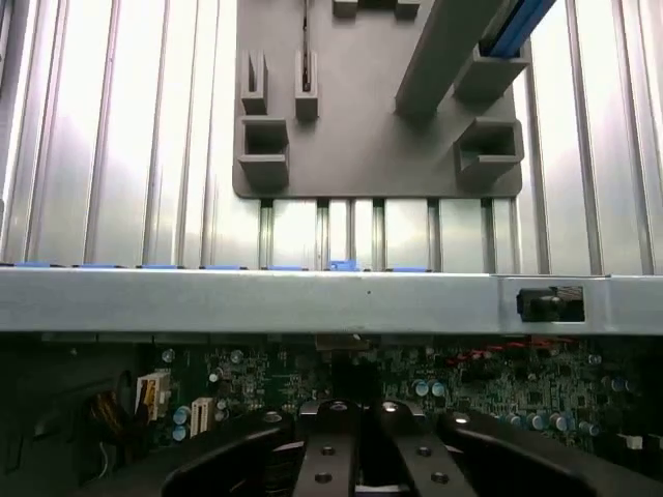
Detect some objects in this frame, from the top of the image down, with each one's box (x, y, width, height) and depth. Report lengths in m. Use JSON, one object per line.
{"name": "blue plastic part", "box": [488, 0, 67, 58], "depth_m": 0.265}
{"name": "gray plastic tool holder", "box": [454, 46, 76, 57], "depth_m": 0.282}
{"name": "gray plastic tool holder", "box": [240, 51, 28, 64], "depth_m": 0.292}
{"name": "gray plastic tool holder", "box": [295, 51, 23, 70], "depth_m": 0.277}
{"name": "gray plastic tool holder", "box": [237, 116, 52, 76], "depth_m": 0.251}
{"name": "gray plastic tool holder", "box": [453, 117, 71, 74], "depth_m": 0.281}
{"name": "gray rectangular block", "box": [238, 154, 50, 38], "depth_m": 0.266}
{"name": "green circuit board", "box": [153, 338, 495, 113], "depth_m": 0.258}

